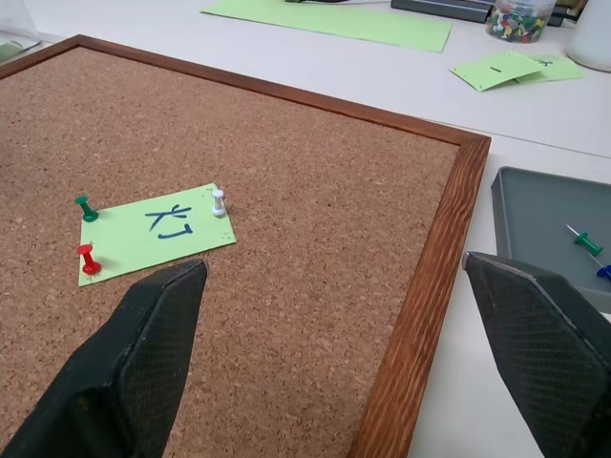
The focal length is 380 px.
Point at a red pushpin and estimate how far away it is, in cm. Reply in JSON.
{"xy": [92, 267], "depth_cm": 17.3}
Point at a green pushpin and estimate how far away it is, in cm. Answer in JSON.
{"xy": [90, 217], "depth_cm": 19.7}
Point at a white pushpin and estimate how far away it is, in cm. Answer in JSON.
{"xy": [220, 212], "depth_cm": 19.8}
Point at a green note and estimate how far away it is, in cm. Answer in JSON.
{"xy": [128, 240], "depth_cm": 18.8}
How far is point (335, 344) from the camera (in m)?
0.15
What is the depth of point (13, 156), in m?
0.23
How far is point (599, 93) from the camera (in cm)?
34.1
